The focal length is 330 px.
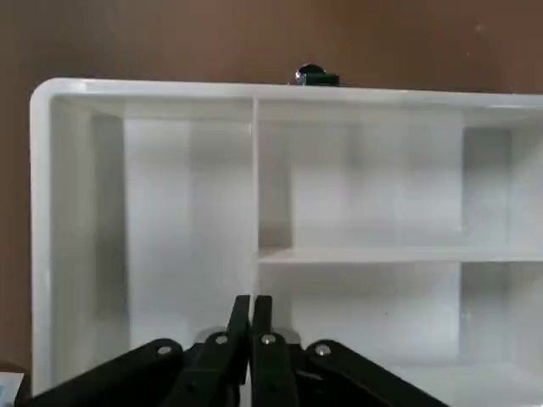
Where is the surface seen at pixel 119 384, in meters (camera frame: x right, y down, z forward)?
(-0.042, 0.048, 0.088)

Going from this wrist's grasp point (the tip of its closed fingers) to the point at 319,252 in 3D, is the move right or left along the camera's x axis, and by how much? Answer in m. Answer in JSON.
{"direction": "right", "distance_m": 0.032}

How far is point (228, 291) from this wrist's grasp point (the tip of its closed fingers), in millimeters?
22

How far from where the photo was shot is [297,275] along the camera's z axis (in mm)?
173

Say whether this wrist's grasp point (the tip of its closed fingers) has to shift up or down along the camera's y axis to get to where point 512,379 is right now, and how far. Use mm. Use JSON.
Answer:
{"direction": "down", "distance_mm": 41}

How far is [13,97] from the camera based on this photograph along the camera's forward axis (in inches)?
10.24

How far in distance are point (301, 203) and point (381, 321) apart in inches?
3.09

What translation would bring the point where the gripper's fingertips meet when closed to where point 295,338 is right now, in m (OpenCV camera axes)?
(0.020, 0.020, 0.021)

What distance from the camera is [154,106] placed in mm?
148

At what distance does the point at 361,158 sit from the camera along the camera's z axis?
0.577 feet

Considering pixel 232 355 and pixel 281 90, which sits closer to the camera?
pixel 232 355

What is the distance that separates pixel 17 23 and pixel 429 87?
0.344 meters

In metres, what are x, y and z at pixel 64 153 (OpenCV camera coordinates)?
(-0.092, -0.024, 0.144)

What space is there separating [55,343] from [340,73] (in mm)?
269

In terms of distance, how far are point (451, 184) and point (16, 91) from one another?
1.061ft

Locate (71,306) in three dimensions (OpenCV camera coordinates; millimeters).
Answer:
(-91, 45, 148)

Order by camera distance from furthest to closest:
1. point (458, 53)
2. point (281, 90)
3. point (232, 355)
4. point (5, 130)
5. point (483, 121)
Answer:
point (458, 53) → point (5, 130) → point (483, 121) → point (281, 90) → point (232, 355)

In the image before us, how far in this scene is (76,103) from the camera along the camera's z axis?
14.4cm

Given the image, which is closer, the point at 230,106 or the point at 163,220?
the point at 230,106

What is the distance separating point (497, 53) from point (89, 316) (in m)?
0.371

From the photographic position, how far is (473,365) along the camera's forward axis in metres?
0.177

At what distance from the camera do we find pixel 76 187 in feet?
0.501

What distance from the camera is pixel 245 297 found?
0.491ft

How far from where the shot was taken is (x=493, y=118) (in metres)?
0.164

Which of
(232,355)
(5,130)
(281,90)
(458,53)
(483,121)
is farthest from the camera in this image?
(458,53)

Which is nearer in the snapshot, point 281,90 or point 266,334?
point 266,334

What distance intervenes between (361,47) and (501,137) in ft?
0.501
